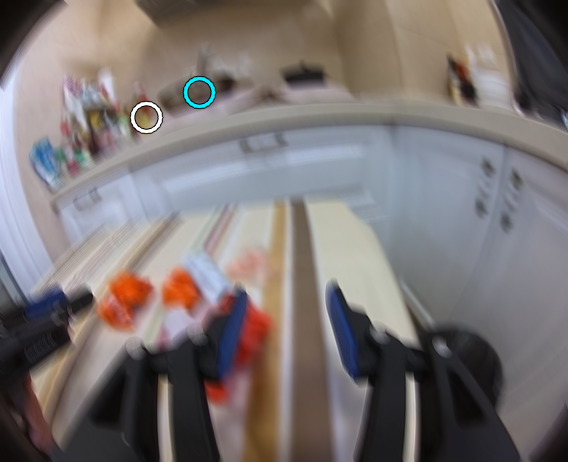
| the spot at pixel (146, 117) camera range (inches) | 26.0 |
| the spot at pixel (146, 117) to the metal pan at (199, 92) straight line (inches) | 11.8 |
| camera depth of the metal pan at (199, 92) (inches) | 22.5 |
